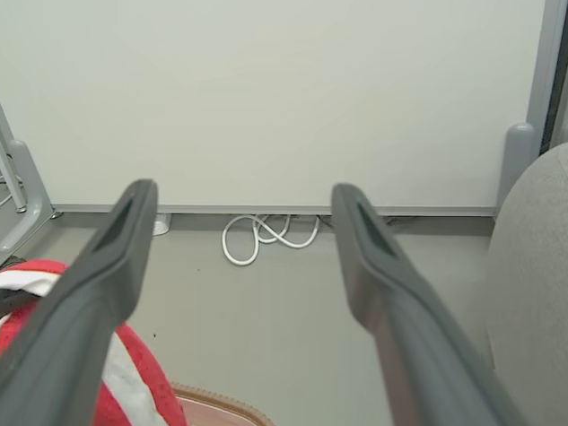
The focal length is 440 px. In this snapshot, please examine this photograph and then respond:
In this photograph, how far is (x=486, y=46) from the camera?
646 mm

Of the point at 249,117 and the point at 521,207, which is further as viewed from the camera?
the point at 249,117

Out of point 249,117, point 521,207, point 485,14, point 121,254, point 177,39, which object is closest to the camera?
point 121,254

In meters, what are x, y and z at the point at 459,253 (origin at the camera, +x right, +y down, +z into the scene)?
(0.317, 0.072, 0.832)

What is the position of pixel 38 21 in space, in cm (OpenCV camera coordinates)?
(-43.6, -33.9, 70.7)

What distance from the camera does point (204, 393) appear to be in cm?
45.8

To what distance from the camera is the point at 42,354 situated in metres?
0.062

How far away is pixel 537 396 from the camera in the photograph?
1.206 feet

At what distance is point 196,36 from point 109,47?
0.162 meters

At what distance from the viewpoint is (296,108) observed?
74.1 cm

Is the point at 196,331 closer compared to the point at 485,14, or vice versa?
the point at 485,14

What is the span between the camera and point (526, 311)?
16.09 inches

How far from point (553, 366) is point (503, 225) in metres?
0.185

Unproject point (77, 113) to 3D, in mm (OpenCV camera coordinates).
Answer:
(-404, -193, 805)

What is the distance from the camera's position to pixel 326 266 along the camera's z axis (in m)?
0.827

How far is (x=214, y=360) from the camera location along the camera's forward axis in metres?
0.676

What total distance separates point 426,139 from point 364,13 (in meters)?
0.235

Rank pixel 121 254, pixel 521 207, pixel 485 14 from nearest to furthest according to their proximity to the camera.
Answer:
pixel 121 254 < pixel 521 207 < pixel 485 14

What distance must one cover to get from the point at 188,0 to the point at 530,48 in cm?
52.2

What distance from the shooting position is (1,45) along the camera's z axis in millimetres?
742

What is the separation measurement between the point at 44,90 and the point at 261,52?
17.13 inches

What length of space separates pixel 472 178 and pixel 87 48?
0.713m
